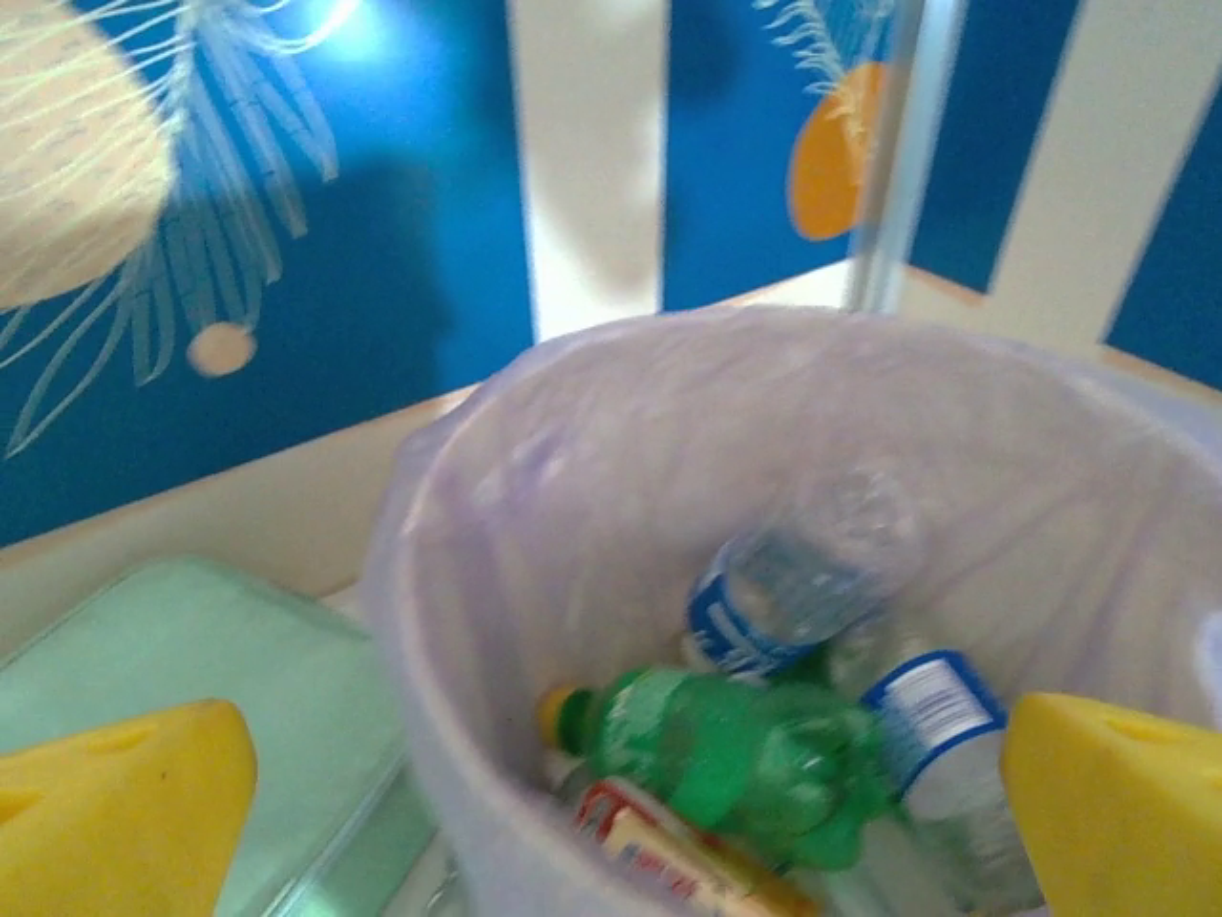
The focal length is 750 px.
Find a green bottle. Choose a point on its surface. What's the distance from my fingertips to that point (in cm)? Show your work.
Where the fingertips would meet: at (624, 737), depth ≈ 9.4 cm
Green bottle: at (743, 757), depth ≈ 26.6 cm
Ahead = object depth - fingertip depth = 26.6 - 9.4 = 17.2 cm
Right of the fingertips ≈ 4.5 cm
Down from the fingertips ≈ 7.2 cm
Straight-line distance = sqrt(ahead^2 + right^2 + down^2) = sqrt(17.2^2 + 4.5^2 + 7.2^2) = 19.2 cm
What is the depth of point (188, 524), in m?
0.524
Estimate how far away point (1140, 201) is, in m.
0.582
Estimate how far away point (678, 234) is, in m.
0.644
